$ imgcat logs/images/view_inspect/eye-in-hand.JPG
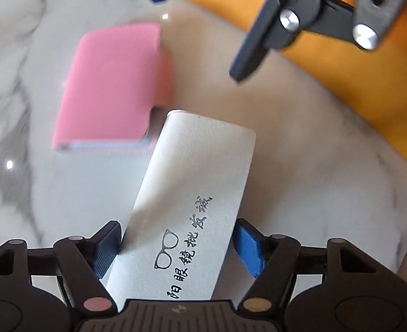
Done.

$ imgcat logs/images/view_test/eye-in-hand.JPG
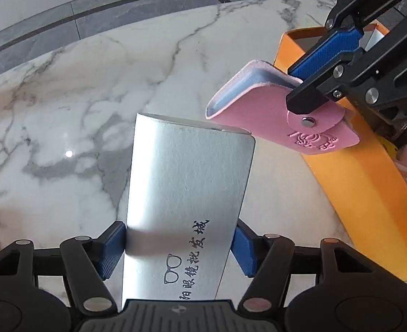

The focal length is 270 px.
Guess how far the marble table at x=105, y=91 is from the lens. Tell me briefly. That's 35.0 centimetres.
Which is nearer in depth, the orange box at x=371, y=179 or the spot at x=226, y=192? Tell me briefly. That's the spot at x=226, y=192.
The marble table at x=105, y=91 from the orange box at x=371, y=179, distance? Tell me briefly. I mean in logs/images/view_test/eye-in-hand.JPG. They're about 34.3 centimetres apart.
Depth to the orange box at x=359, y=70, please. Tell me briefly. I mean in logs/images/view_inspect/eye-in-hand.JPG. 16.4 centimetres or so.
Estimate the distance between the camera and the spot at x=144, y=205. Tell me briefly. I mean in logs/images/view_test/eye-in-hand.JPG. 11.2 centimetres.
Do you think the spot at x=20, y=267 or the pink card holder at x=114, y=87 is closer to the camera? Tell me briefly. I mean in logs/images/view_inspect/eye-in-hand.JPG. The spot at x=20, y=267 sits closer.
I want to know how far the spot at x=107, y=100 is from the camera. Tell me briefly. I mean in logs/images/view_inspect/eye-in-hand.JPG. About 16.2 centimetres.
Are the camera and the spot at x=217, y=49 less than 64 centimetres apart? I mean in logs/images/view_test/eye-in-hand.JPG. Yes.
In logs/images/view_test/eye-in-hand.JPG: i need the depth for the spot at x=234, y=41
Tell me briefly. 41.5 centimetres.
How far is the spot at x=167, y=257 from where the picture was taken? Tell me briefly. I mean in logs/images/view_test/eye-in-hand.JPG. Looks like 11.9 centimetres.
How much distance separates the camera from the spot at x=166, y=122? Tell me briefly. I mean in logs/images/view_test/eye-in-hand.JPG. I'd say 10.2 centimetres.
